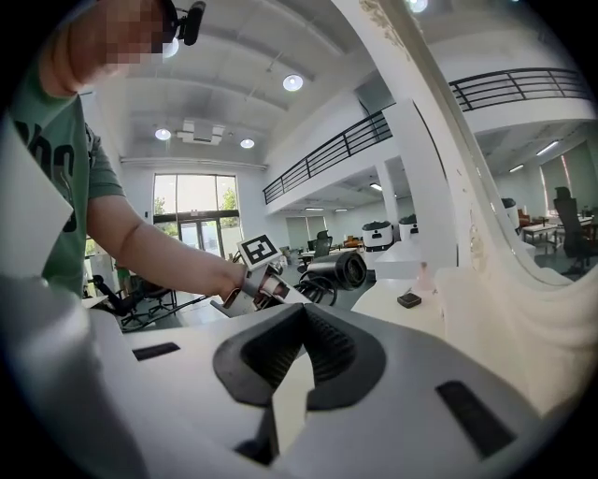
Weighing the point at [327, 165] against the point at [188, 198] for camera distance, the nearer is the point at [327, 165].
Weighing the point at [343, 239] against the point at [320, 137] for camera distance, the nearer is the point at [320, 137].
Seen from the camera, the point at [243, 123] lies at a depth of 4.36 m.
The picture puts the point at [249, 226] at a depth of 5.81 m.
